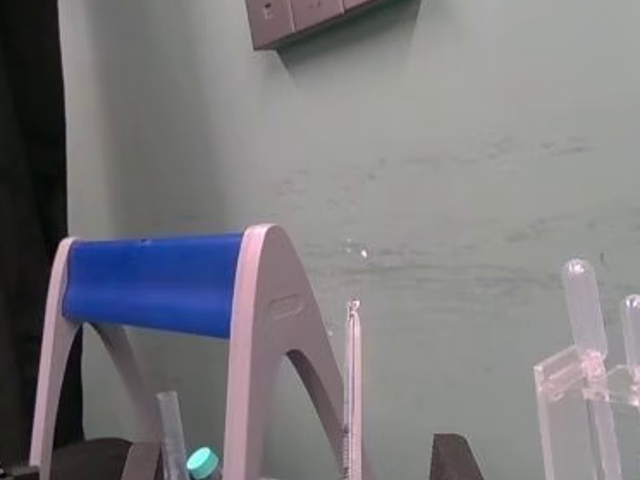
[request] The point at (613, 23) closer than 1000 millimetres to the lens?
Options: Yes | No
[reply] Yes
[request] Compare the point at (468, 258) with the point at (98, 50): which one is closer to the camera?
Options: the point at (468, 258) | the point at (98, 50)
[reply] the point at (468, 258)
[request] Is the point at (362, 267) nearer to the point the photo was taken from than the point at (131, 387)?
Options: Yes | No
[reply] No
[request] What depth would a depth sensor at the camera report for the point at (339, 150)?
Options: 473 millimetres | 884 millimetres | 253 millimetres | 135 millimetres
[reply] 884 millimetres
